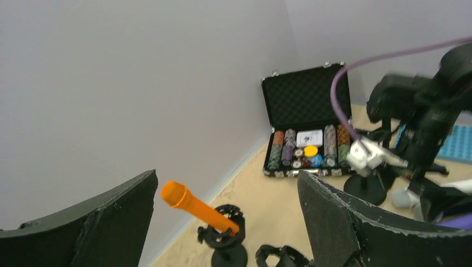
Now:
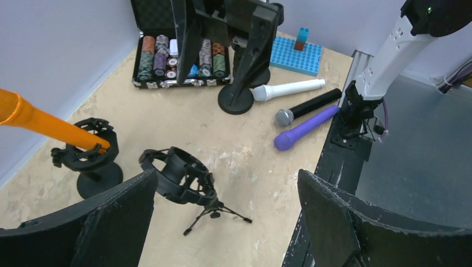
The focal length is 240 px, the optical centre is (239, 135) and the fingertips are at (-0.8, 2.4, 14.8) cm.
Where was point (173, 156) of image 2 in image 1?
[285, 256]
